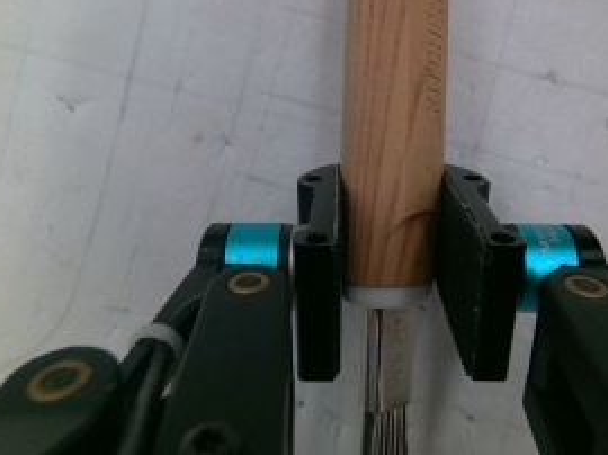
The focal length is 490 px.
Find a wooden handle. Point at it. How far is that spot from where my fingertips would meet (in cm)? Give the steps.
Where the fingertips would meet: at (383, 217), depth ~ 11.4 cm
Wooden handle: at (397, 50), depth ~ 7.8 cm
Forward = object depth - fingertip depth = 7.8 - 11.4 = -3.6 cm
Right of the fingertips ~ -0.1 cm
Down from the fingertips ~ -2.9 cm
Distance = sqrt(forward**2 + right**2 + down**2) = sqrt((-3.6)**2 + (-0.1)**2 + (-2.9)**2) = 4.6 cm
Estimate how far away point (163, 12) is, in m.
0.108
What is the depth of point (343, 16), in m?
0.108
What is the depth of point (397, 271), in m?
0.078
